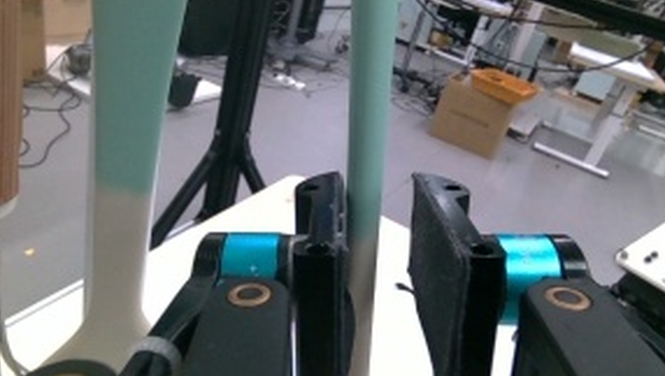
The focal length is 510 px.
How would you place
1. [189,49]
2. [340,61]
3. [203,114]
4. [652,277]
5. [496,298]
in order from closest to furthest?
[496,298], [652,277], [203,114], [189,49], [340,61]

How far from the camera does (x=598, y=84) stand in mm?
4528

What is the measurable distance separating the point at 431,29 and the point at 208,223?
4411mm

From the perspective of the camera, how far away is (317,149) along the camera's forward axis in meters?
2.513

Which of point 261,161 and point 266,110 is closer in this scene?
point 261,161

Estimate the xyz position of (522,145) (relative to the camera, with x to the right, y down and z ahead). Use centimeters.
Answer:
(128.2, -29.1, 342.5)

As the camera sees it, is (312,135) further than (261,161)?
Yes

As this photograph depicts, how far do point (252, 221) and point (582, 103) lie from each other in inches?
176.76

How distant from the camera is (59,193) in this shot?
1.659 m

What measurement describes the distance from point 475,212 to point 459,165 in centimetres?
50.6

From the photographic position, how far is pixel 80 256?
1435mm

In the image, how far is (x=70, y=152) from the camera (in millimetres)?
1899

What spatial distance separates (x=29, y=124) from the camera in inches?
78.47

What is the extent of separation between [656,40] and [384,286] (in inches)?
31.30

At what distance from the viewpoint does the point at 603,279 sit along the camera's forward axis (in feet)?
6.847

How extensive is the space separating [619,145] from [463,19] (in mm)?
1708

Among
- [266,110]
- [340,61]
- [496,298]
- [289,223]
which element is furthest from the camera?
[340,61]

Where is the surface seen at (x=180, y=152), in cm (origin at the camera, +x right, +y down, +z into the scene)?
(-64.7, -15.3, 213.9)

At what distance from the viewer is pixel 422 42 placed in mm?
4714

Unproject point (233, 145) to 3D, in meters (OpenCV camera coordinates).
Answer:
(-0.301, -0.131, 1.536)

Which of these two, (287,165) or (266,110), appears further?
(266,110)

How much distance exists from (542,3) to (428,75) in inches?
125.26

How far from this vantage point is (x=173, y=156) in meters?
2.084
